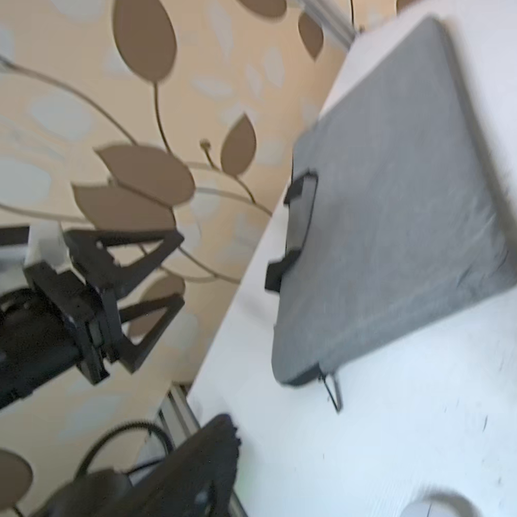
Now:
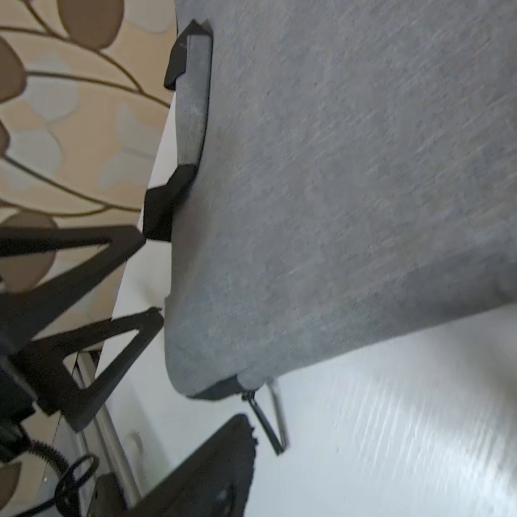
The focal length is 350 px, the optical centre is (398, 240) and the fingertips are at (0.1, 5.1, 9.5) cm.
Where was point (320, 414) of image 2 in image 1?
[364, 387]
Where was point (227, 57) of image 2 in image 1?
[327, 193]
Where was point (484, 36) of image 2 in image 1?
[450, 204]
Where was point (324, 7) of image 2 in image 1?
[386, 179]
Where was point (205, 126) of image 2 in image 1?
[307, 228]
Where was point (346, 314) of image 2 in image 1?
[385, 319]
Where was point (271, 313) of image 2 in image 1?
[346, 321]
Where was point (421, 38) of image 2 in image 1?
[426, 201]
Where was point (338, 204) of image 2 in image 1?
[385, 268]
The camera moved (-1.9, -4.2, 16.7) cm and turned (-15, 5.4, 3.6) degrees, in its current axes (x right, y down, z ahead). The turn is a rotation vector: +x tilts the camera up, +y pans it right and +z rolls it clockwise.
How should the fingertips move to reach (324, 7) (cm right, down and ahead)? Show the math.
In image 1: (386, 179)
Lens distortion: small
With the camera's turn undone = (386, 179) rotated by (15, -5.4, -3.6) degrees = (343, 79)
Shift in y = 79 - 7 = 72 px
Pixels from centre = 79 - 240 = -161 px
Depth = (focal length * move down - pixels from centre * move ahead) / shift = (350 * (-4.2) - (-161) * 16.7) / 72 = (-1470 - (-2688.7)) / 72 = 1218.7 / 72 = 16.9 cm
Right of the camera ~ -3.6 cm
Down from the camera ~ -10.5 cm
Offset = (right, down, depth) - fingertips = (-3.6, -10.5, 16.9) - (0.1, 5.1, 9.5) = (-3.7, -15.6, 7.4) cm
Between the fingers? no
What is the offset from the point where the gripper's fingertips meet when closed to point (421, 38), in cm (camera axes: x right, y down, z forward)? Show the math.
In image 1: (426, 201)
Lens distortion: small
With the camera's turn undone = (426, 201) rotated by (15, -5.4, -3.6) degrees = (388, 103)
Shift in y = 103 - 38 = 65 px
Pixels from centre = 103 - 240 = -137 px
Depth = (focal length * move down - pixels from centre * move ahead) / shift = (350 * (-4.2) - (-137) * 16.7) / 65 = (-1470 - (-2287.9)) / 65 = 817.9 / 65 = 12.6 cm
Right of the camera ~ 0.8 cm
Down from the camera ~ -6.8 cm
Offset = (right, down, depth) - fingertips = (0.8, -6.8, 12.6) - (0.1, 5.1, 9.5) = (0.7, -11.9, 3.1) cm
Between the fingers? no
